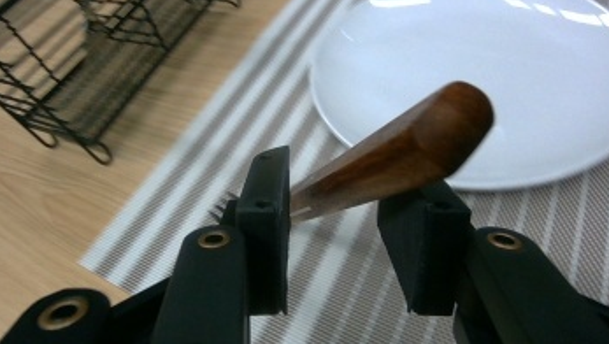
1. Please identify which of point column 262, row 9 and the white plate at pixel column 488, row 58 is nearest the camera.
the white plate at pixel column 488, row 58
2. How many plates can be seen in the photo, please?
There is one plate.
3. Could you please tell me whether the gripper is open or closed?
The gripper is partly open, with a gap between its jaws.
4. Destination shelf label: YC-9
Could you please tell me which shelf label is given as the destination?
YC-9
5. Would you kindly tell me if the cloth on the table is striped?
Yes, it is striped.
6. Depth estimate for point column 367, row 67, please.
28.3 cm
